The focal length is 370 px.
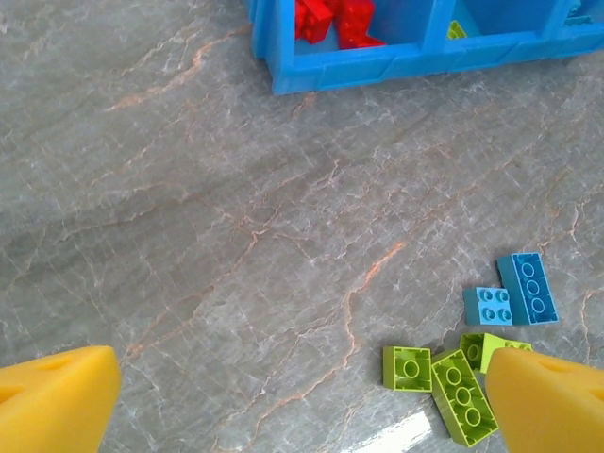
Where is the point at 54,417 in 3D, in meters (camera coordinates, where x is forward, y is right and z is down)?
(0.071, -0.047, 0.037)

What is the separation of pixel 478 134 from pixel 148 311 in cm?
37.3

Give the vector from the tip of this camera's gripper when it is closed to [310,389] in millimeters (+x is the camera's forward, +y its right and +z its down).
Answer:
(191, 9, 90)

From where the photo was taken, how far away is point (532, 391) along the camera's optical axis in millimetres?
77

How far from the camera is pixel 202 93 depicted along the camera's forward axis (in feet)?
1.125

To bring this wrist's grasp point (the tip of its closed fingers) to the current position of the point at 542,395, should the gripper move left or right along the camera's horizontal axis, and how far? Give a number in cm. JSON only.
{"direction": "right", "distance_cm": 4.8}

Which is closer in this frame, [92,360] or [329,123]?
[92,360]

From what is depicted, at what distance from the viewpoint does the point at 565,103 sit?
451mm

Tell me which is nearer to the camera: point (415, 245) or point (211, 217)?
point (211, 217)

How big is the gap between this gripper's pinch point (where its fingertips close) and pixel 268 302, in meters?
0.207

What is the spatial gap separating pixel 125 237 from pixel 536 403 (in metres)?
0.282

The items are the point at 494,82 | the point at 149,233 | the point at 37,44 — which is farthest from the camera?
the point at 494,82

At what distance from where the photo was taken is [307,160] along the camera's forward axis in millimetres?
345

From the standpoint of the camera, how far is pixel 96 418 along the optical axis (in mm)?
86

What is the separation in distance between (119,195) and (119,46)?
0.488 ft

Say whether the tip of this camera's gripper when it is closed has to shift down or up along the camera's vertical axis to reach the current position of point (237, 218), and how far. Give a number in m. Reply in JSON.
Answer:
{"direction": "up", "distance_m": 0.042}

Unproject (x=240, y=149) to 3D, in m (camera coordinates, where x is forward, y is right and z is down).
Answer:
(0.334, -0.051, -0.070)

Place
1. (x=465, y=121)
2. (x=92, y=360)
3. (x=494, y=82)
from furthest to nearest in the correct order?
(x=494, y=82), (x=465, y=121), (x=92, y=360)

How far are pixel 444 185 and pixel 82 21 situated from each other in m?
0.378

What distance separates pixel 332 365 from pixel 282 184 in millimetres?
158

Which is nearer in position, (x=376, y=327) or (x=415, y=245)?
(x=376, y=327)

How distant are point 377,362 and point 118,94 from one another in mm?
318

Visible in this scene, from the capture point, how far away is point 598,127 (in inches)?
17.73

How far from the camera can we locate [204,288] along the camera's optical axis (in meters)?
0.290

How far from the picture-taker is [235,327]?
0.938 feet

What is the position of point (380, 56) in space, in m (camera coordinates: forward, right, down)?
(0.331, 0.075, -0.154)

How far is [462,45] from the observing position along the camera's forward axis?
0.360 meters
